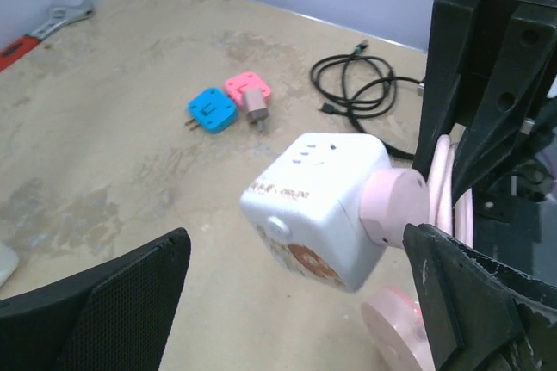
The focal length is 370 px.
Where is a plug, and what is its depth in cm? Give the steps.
Location: (253, 99)
Edges: (250, 88), (262, 130)
Apparent span = √((262 − 250)² + (130 − 88)²) = 44 px
Physical span ≈ 6.4 cm
Distance from the camera = focal length × physical span ÷ apparent span = 370 × 6.4 ÷ 44 = 53.8 cm
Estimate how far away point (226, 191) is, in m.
0.488
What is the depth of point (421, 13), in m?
0.719
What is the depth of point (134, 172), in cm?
48.6
